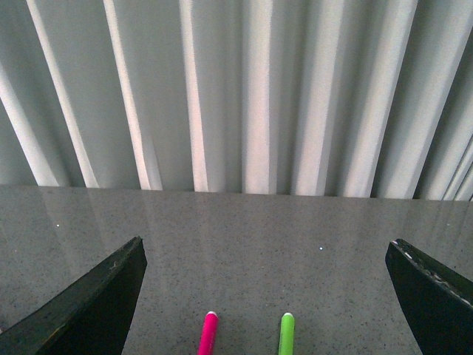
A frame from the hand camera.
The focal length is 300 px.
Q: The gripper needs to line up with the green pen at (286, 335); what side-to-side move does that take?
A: 5.1 centimeters right
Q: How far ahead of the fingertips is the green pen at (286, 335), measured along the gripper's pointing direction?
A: 13.4 centimeters
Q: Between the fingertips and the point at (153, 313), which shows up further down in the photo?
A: The point at (153, 313)
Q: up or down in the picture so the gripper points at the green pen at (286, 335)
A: Down
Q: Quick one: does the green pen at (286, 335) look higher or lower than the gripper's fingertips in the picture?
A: Lower
